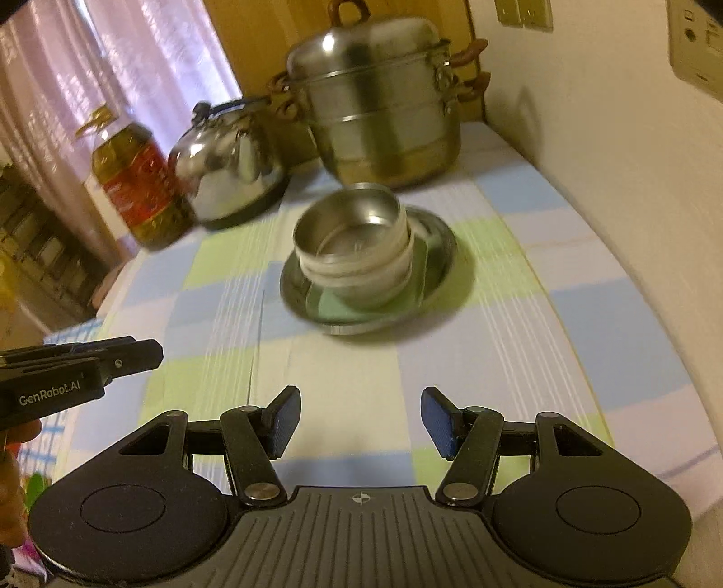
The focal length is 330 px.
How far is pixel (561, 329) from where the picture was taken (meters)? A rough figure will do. 0.30 m.
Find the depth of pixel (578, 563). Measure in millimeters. 33 mm.
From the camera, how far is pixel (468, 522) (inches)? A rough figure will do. 2 in.
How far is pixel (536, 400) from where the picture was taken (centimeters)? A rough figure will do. 26 cm.
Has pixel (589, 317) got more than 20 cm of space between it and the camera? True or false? True.
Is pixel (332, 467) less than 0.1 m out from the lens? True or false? False.
